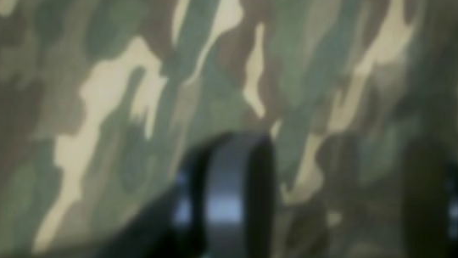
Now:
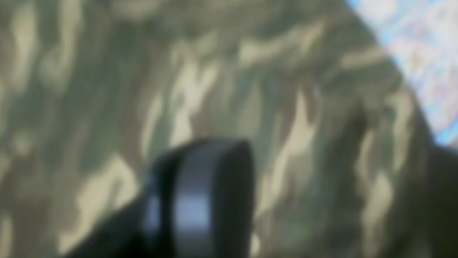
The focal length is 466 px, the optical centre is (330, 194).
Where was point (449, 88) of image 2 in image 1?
out of view
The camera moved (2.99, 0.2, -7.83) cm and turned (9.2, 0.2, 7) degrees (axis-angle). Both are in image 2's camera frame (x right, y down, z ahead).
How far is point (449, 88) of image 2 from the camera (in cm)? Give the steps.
In image 1: out of view, so can't triangulate
Estimated depth ≈ 31.6 cm
